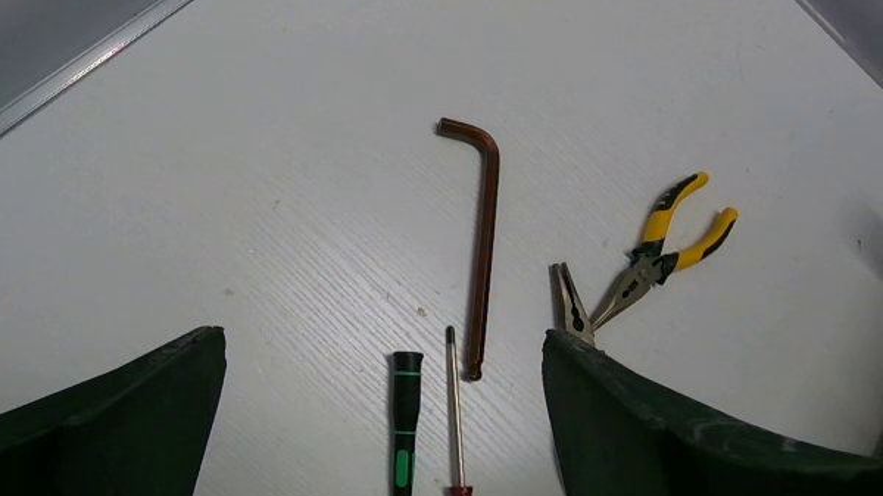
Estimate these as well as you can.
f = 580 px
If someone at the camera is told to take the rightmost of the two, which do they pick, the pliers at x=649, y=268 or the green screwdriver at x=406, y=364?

the pliers

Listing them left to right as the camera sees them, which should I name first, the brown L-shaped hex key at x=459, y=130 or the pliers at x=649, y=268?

the brown L-shaped hex key

